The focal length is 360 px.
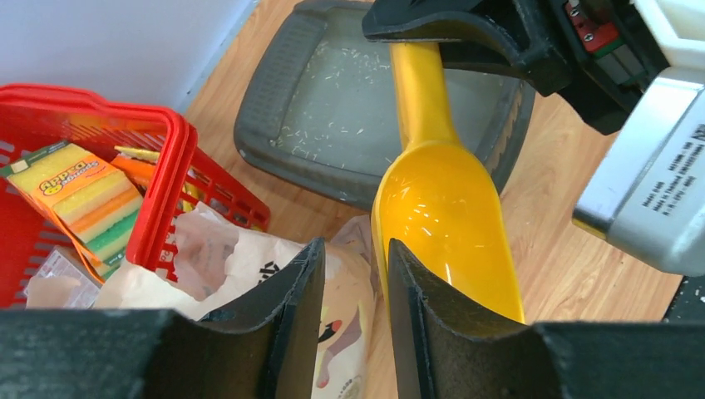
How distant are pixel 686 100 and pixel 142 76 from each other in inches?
25.18

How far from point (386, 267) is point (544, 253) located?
0.333m

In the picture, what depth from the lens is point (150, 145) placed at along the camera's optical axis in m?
0.356

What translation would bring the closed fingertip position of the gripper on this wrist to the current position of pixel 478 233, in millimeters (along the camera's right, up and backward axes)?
(55, 3, -13)

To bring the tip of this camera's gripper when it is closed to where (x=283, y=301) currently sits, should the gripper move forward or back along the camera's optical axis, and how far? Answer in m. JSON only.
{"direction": "back", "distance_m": 0.065}

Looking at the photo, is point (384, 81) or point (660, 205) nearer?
point (660, 205)

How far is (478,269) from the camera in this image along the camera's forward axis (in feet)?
0.527

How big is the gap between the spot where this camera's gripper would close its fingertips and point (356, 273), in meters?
0.232

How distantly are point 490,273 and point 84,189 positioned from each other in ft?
1.298

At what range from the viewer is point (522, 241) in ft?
1.406

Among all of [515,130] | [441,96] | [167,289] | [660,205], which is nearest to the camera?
[660,205]

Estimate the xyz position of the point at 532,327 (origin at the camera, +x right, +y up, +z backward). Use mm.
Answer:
(17, -12, -34)

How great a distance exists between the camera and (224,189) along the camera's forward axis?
0.379m

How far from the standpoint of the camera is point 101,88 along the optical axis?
1.651 feet

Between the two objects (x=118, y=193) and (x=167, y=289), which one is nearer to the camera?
(x=167, y=289)

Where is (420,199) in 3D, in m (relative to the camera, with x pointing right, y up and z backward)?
(0.028, 0.001, -0.165)

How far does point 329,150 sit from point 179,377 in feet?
1.603

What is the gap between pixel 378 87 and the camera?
0.518 metres

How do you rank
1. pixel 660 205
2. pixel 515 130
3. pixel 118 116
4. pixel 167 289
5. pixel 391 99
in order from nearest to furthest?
pixel 660 205 → pixel 167 289 → pixel 118 116 → pixel 515 130 → pixel 391 99

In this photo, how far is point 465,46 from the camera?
17.5 centimetres

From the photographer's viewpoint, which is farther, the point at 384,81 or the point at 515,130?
the point at 384,81

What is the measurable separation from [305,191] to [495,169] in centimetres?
25.9

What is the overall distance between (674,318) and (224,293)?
44.9 cm

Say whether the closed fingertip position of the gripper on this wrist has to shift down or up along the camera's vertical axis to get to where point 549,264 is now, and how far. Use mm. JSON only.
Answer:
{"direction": "down", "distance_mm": 54}

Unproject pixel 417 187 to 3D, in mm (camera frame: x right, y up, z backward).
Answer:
(27, 7, -165)

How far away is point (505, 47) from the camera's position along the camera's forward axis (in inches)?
4.43

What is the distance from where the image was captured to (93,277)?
0.430 metres
